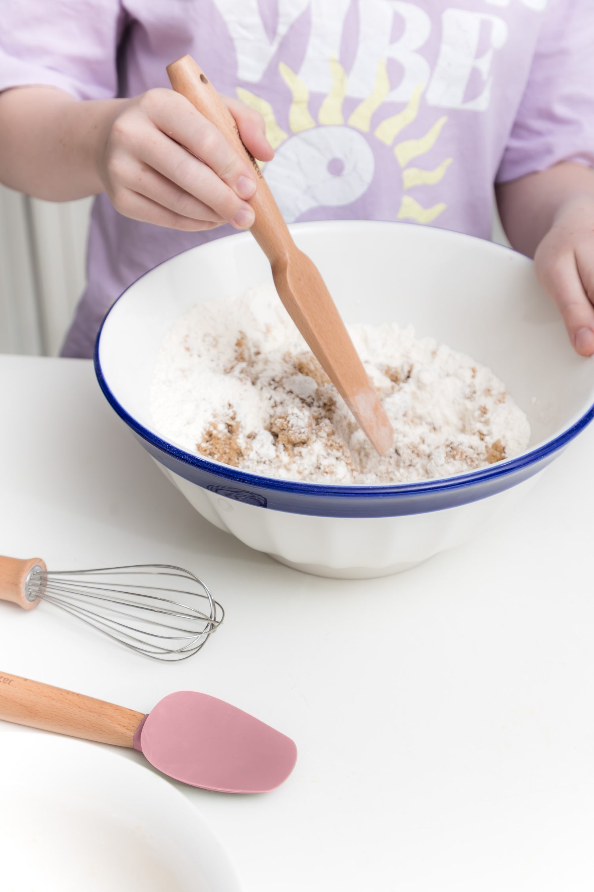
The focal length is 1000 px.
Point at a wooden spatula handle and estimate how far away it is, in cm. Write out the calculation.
Position in the image: (226, 123)
Edges: (181, 57), (287, 253)
Size in pixels = √((287 − 181)² + (253 − 57)²) = 223 px
Real size ≈ 12.1 cm
Depth = focal length × real size ÷ size in pixels = 1000 × 12.1 ÷ 223 = 54.3 cm
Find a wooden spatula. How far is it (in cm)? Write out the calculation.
Position in the image: (296, 272)
Edges: (181, 58), (387, 451)
Size in pixels = √((387 − 181)² + (451 − 58)²) = 444 px
Real size ≈ 25.4 cm
Depth = focal length × real size ÷ size in pixels = 1000 × 25.4 ÷ 444 = 57.2 cm
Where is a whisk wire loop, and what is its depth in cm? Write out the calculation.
Position in the image: (134, 607)
Edges: (27, 580), (218, 624)
Size in pixels = √((218 − 27)² + (624 − 580)²) = 196 px
Real size ≈ 10.7 cm
Depth = focal length × real size ÷ size in pixels = 1000 × 10.7 ÷ 196 = 54.6 cm
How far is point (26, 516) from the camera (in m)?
0.604
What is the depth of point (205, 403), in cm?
59.2
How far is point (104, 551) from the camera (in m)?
0.580
